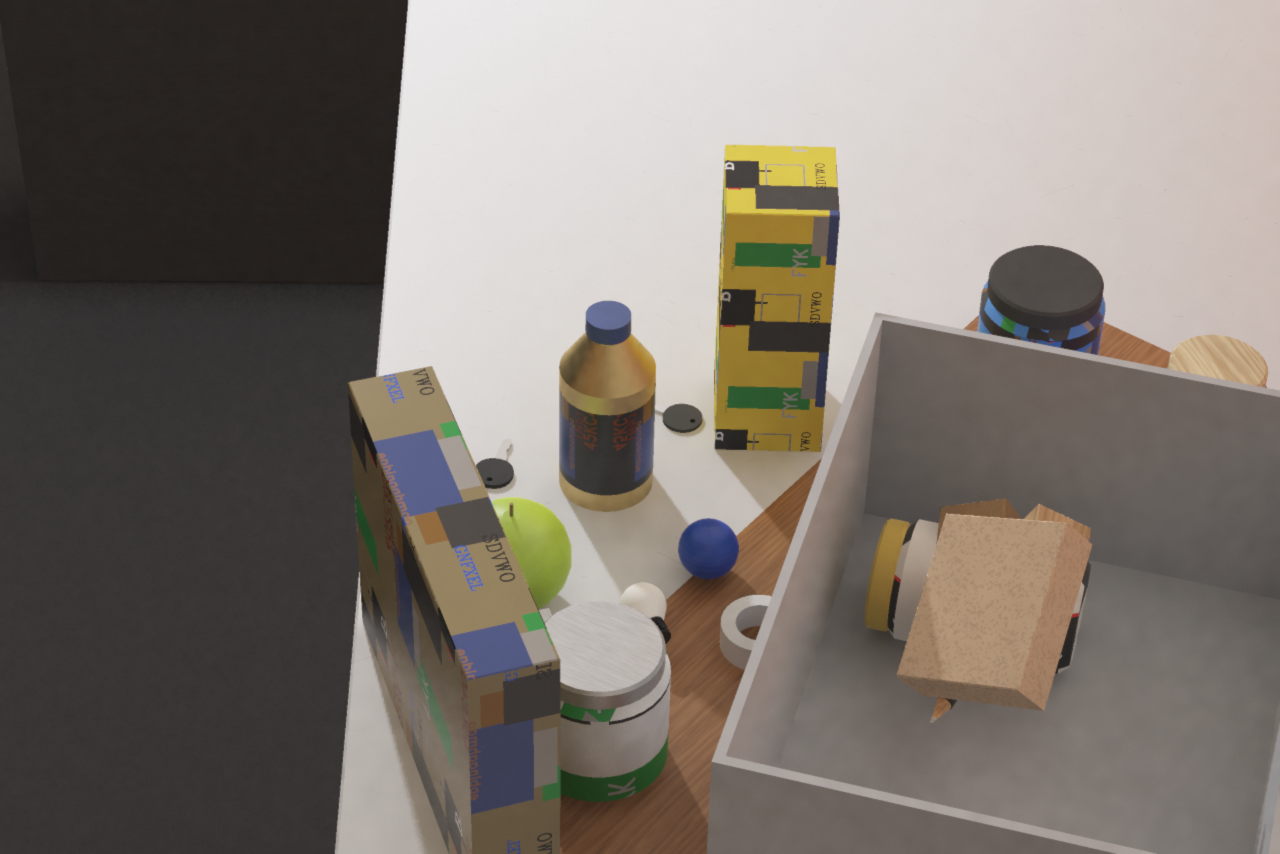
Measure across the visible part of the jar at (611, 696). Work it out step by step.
Real size: about 11.9 cm
Endpoints: (603, 601), (621, 798)
Size in pixels = sqrt((621 - 603)^2 + (798 - 601)^2) = 198 px
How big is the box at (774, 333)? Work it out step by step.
Real size: about 21.6 cm
Endpoints: (769, 450), (784, 146)
Size in pixels = sqrt((784 - 769)^2 + (450 - 146)^2) = 304 px
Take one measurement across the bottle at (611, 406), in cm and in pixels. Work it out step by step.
Real size: about 6.2 cm
Endpoints: (559, 406), (654, 406)
Size in pixels = 654 - 559 = 95 px
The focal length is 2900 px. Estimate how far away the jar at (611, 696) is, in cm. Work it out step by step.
Depth = focal length * real size / size in pixels = 2900 * 11.9 / 198 = 174.3 cm
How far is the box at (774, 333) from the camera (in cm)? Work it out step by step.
Depth = focal length * real size / size in pixels = 2900 * 21.6 / 304 = 206.1 cm
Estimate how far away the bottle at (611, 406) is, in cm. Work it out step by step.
Depth = focal length * real size / size in pixels = 2900 * 6.2 / 95 = 189.3 cm
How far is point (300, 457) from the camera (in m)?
2.992
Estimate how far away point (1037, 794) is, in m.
1.760
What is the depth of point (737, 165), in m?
1.901
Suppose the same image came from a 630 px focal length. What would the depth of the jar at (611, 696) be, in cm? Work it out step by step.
Depth = focal length * real size / size in pixels = 630 * 11.9 / 198 = 37.9 cm
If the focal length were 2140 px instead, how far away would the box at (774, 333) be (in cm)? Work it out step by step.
Depth = focal length * real size / size in pixels = 2140 * 21.6 / 304 = 152.1 cm
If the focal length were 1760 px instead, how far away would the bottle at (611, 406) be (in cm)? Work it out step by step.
Depth = focal length * real size / size in pixels = 1760 * 6.2 / 95 = 114.9 cm
